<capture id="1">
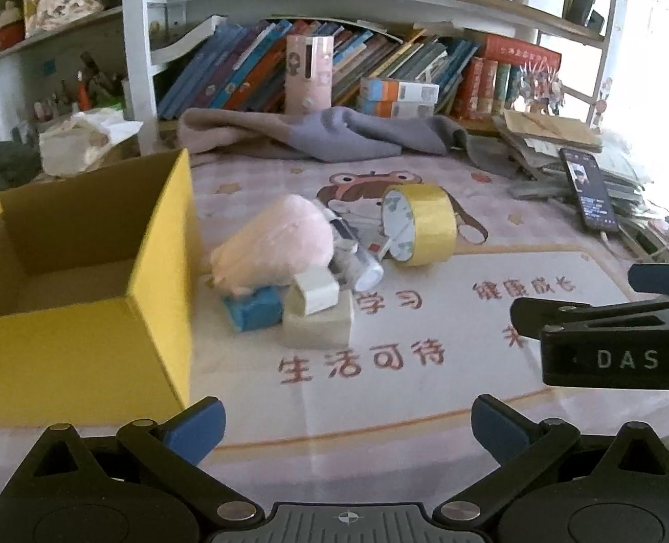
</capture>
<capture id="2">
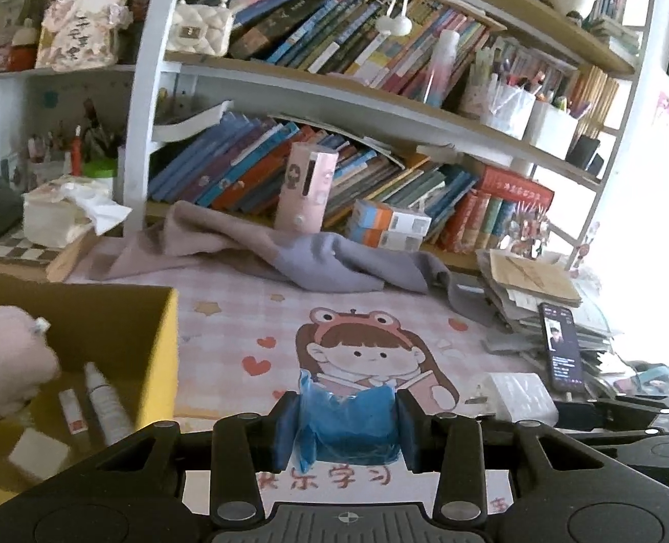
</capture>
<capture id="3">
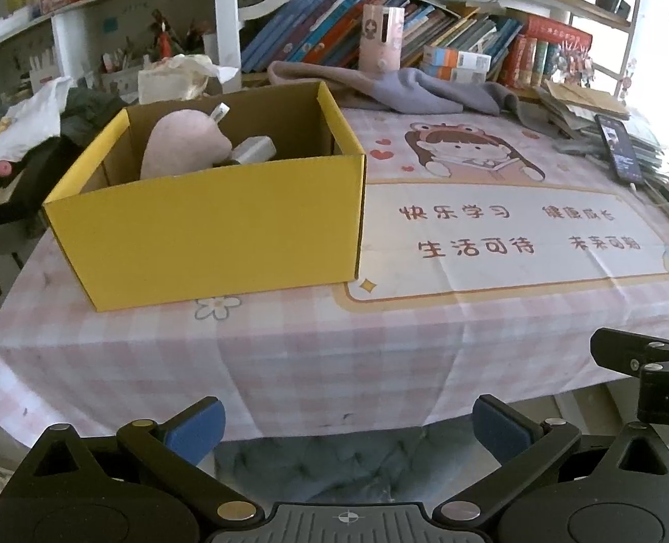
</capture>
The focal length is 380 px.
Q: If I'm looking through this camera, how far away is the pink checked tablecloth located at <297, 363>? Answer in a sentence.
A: The depth is 30.5 cm.
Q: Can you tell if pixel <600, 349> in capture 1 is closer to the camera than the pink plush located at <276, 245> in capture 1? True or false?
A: true
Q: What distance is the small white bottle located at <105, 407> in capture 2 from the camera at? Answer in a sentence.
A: I'd estimate 27.6 cm.
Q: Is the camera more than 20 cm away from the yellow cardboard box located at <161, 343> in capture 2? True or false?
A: true
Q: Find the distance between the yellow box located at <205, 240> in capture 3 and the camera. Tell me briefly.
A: 26.7 cm from the camera.
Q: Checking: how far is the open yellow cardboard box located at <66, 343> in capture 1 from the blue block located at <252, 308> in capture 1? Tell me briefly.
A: Approximately 15.4 cm.
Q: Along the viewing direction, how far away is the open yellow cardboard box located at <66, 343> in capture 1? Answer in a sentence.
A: It's 17.2 cm away.
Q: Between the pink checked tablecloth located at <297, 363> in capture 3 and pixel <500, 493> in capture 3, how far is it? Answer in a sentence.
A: They're about 25.6 cm apart.
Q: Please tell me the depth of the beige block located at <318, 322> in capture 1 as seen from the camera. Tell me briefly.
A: Depth: 28.6 cm.
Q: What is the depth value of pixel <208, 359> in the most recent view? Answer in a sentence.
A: Pixel <208, 359> in the most recent view sits about 29.3 cm away.
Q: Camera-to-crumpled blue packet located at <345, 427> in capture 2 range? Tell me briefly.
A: 12.2 cm or so.
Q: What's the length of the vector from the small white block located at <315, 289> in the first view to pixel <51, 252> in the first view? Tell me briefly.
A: Looks like 31.7 cm.
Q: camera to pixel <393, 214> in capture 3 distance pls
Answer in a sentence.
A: It's 40.5 cm away.
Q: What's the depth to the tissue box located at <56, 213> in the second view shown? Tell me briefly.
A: 41.7 cm, roughly.
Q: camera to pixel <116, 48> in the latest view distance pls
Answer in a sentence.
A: That's 76.9 cm.
